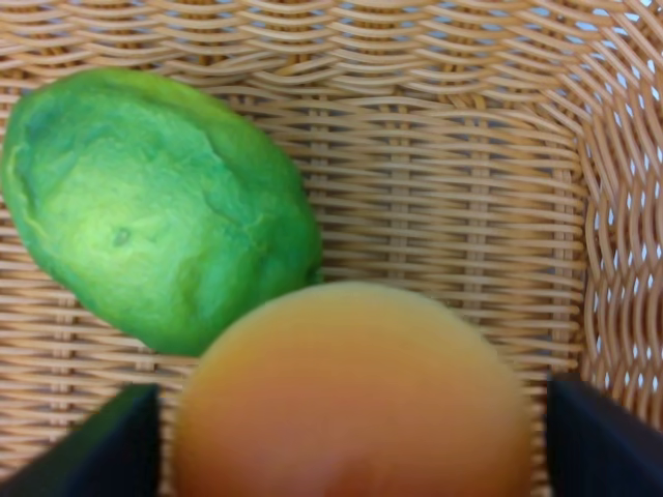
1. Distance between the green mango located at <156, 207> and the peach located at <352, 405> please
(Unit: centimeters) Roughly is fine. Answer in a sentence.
They're about 7 centimetres apart.
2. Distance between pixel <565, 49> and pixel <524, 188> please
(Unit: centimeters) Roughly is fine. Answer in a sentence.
They're about 4 centimetres apart.
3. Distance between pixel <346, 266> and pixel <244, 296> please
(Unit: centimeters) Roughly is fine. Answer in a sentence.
They're about 6 centimetres apart.
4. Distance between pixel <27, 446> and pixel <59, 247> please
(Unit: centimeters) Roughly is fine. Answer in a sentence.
They're about 9 centimetres apart.
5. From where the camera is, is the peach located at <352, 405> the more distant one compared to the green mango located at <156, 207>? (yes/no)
no
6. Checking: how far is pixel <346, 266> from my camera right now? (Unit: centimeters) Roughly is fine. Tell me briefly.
Roughly 20 centimetres from the viewpoint.
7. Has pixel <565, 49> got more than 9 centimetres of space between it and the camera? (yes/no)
yes
